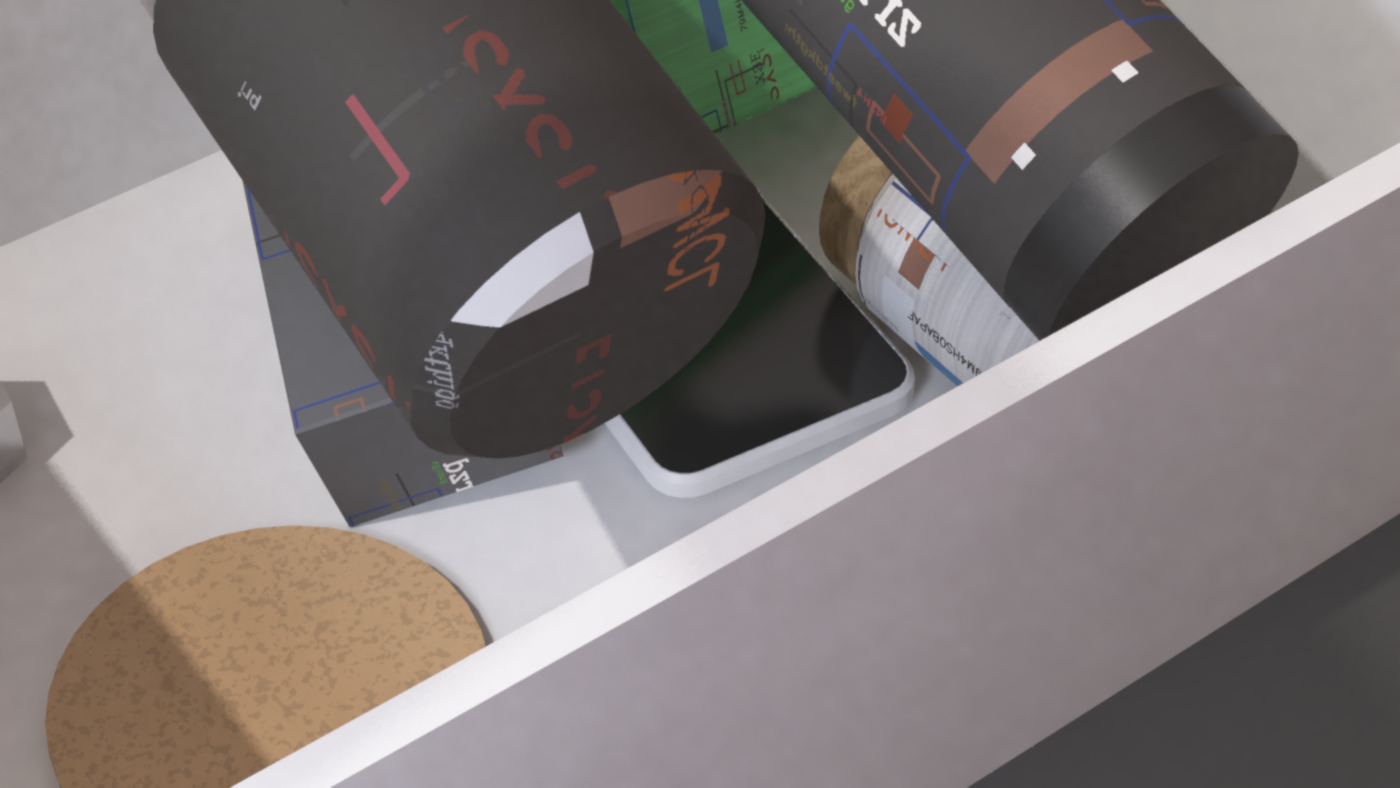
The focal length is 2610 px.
the surface at (x=230, y=174) depth estimate (metres): 0.723
depth of the surface at (x=787, y=565) (metres): 0.478
lens-to-surface at (x=735, y=633) distance (metres): 0.481
the surface at (x=389, y=155) depth (metres): 0.523
3D dist the surface at (x=1032, y=3) to the surface at (x=735, y=633) (metres): 0.156
